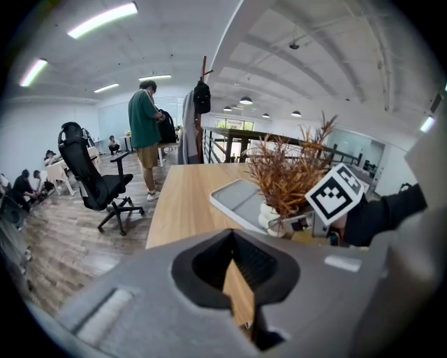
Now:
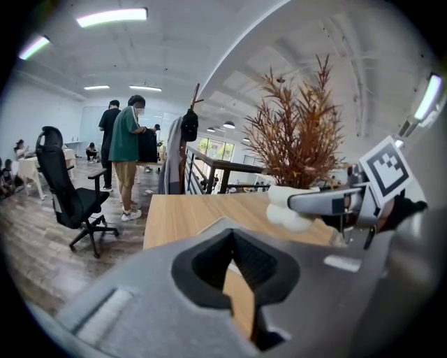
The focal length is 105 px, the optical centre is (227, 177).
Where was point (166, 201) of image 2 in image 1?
[184, 170]
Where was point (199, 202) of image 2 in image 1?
[217, 169]
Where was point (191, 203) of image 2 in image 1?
[209, 170]
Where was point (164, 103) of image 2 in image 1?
[176, 88]
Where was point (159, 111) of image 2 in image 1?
[173, 97]
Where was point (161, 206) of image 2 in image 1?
[179, 175]
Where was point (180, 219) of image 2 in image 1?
[196, 182]
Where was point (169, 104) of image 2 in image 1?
[181, 89]
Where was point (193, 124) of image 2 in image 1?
[204, 94]
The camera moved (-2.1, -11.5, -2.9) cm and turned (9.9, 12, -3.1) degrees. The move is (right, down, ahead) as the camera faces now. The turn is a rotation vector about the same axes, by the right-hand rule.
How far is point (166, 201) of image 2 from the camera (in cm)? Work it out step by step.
Same point in image 1: (184, 170)
Lens distortion: too large to triangulate
Estimated depth ≈ 61.3 cm
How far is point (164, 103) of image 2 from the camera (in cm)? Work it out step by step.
Same point in image 1: (176, 88)
Lens distortion: too large to triangulate
Estimated depth ≈ 360.7 cm
